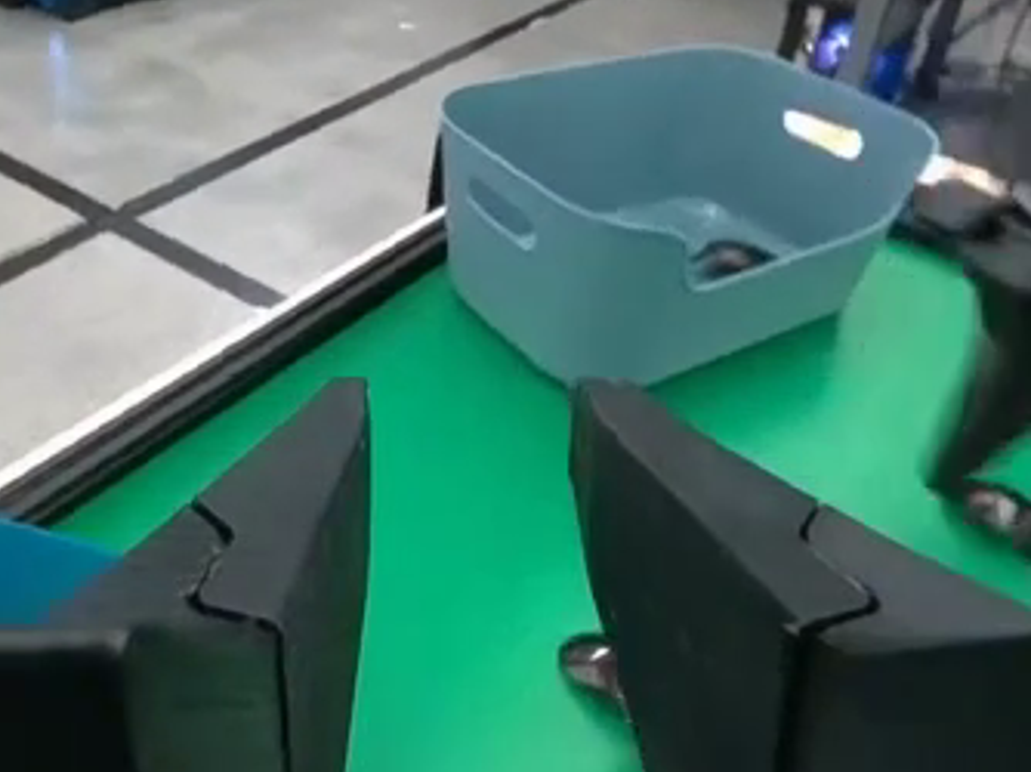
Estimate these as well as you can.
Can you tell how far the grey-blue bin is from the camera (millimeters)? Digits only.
682
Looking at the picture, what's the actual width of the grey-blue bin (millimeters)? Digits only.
280
